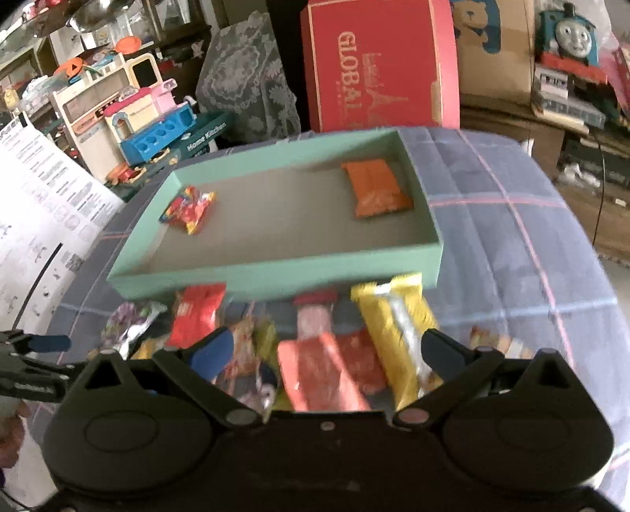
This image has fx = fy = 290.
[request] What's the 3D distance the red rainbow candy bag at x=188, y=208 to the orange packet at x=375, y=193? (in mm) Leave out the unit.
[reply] 275
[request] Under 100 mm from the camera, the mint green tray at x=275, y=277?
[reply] No
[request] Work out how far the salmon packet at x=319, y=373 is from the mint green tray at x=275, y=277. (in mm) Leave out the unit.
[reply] 104
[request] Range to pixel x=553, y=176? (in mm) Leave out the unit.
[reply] 584
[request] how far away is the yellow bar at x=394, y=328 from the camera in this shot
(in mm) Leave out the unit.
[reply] 217
